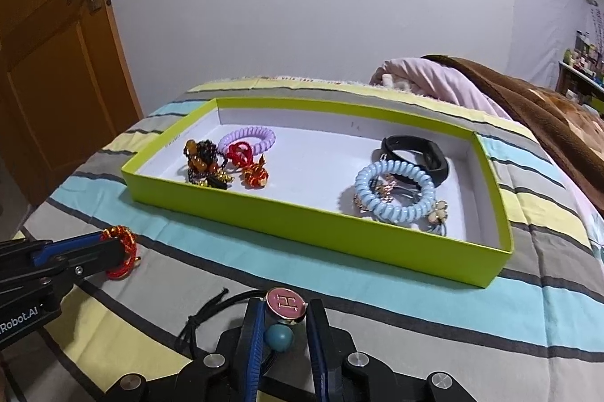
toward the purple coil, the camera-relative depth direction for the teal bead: farther
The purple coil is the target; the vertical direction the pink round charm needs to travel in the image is up.
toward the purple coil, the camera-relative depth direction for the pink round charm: farther
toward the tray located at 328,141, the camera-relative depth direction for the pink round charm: farther
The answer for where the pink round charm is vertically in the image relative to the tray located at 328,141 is down.
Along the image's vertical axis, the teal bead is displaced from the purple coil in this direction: down.
